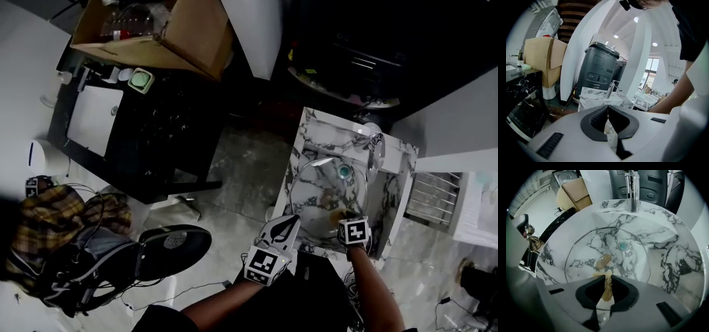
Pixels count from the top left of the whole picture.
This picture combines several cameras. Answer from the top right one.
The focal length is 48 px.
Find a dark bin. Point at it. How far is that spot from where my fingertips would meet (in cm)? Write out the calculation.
Where the fingertips would meet: pixel (610, 103), depth ≈ 11.0 cm
Dark bin: pixel (598, 68), depth ≈ 66.8 cm
Forward = object depth − fingertip depth = 66.8 − 11.0 = 55.8 cm
Right of the fingertips ≈ -13.7 cm
Down from the fingertips ≈ -24.6 cm
Total distance = √(forward² + right² + down²) = √(55.8² + (-13.7)² + (-24.6)²) = 62.5 cm
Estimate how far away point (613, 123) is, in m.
0.081
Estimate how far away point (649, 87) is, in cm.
394.1
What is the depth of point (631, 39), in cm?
375.9
